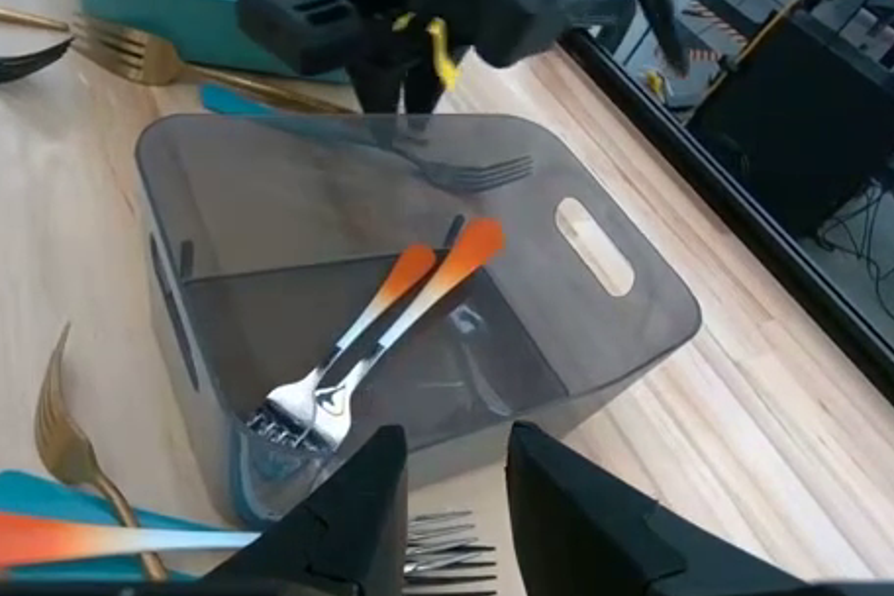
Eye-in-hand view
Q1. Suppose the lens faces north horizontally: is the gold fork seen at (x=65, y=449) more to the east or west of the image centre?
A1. west

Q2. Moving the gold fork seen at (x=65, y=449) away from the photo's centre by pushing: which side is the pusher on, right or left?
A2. right

